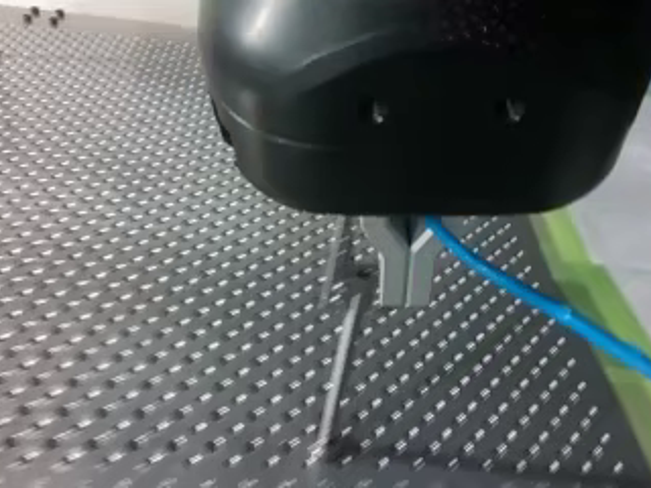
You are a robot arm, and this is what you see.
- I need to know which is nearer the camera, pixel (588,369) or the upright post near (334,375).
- the upright post near (334,375)
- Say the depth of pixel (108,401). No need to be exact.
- 35 centimetres
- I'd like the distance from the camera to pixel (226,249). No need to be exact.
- 47 centimetres
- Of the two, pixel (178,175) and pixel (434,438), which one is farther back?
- pixel (178,175)
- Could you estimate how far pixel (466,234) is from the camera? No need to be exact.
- 52 centimetres
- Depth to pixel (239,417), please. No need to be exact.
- 35 centimetres
